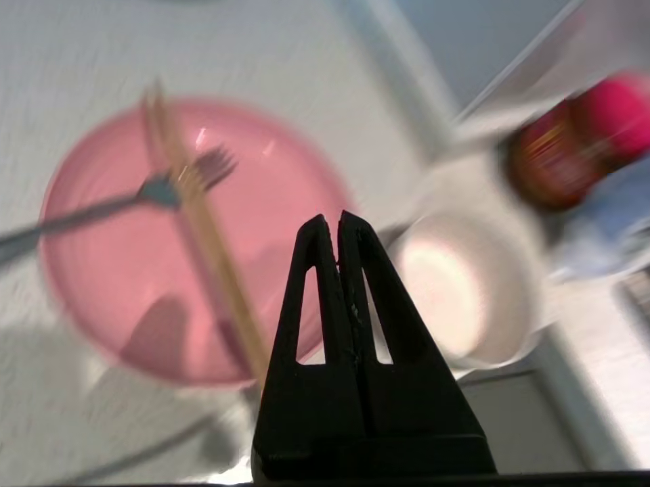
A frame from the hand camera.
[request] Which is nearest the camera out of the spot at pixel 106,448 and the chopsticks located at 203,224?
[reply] The spot at pixel 106,448
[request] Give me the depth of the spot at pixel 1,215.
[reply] 0.264 meters
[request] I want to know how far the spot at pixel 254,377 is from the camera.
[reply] 0.263 meters
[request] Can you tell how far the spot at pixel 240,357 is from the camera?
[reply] 0.273 meters
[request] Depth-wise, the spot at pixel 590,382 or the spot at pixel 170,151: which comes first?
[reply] The spot at pixel 170,151
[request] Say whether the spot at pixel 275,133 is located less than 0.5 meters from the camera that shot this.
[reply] Yep
